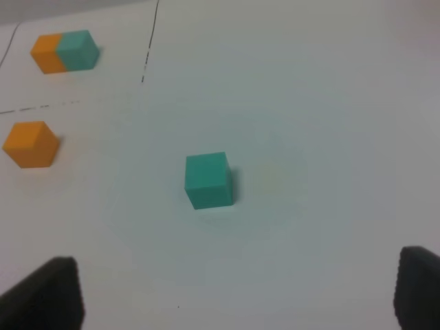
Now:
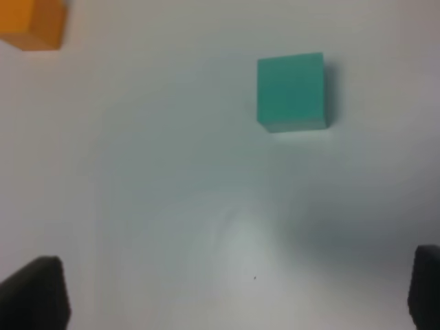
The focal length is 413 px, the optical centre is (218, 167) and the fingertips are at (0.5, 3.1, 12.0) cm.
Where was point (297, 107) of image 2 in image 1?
[210, 180]
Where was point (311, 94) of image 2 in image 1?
[218, 172]
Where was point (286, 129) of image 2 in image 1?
[205, 203]
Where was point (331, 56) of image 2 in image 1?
[234, 164]
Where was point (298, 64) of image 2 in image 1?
[211, 158]
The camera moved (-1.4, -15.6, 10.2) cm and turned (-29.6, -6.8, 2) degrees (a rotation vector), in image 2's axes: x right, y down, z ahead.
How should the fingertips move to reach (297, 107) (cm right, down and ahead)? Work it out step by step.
In image 1: (210, 180)
Lens distortion: small
With the camera's turn undone = (210, 180) rotated by (29.6, 6.8, -2) degrees = (259, -52)
Disparity in y = -52 − 107 = -159 px
Pixels from centre = -52 − 167 = -219 px
Depth = (focal length × move down − pixels from centre × move ahead) / disparity = (413 × (-15.6) − (-219) × 10.2) / (-159) = (-6442.8 − (-2233.8)) / (-159) = -4209 / (-159) = 26.5 cm
Right of the camera = (x − centre x) × depth / focal length = (297 − 218) × 26.5 / 413 = 5.1 cm
Down from the camera = (y − centre y) × depth / focal length = (107 − 167) × 26.5 / 413 = -3.8 cm
Offset = (right, down, depth) − fingertips = (5.1, -3.8, 26.5) − (0.5, 3.1, 12.0) = (4.6, -6.9, 14.5) cm
Between the fingers? no
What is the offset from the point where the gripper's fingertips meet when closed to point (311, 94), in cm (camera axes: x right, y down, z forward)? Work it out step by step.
In image 1: (218, 172)
Lens distortion: small
With the camera's turn undone = (218, 172) rotated by (29.6, 6.8, -2) degrees = (268, -63)
Disparity in y = -63 − 94 = -157 px
Pixels from centre = -63 − 167 = -230 px
Depth = (focal length × move down − pixels from centre × move ahead) / disparity = (413 × (-15.6) − (-230) × 10.2) / (-157) = (-6442.8 − (-2346)) / (-157) = -4096.8 / (-157) = 26.1 cm
Right of the camera = (x − centre x) × depth / focal length = (311 − 218) × 26.1 / 413 = 5.9 cm
Down from the camera = (y − centre y) × depth / focal length = (94 − 167) × 26.1 / 413 = -4.6 cm
Offset = (right, down, depth) − fingertips = (5.9, -4.6, 26.1) − (0.5, 3.1, 12.0) = (5.4, -7.7, 14.1) cm
Between the fingers? no
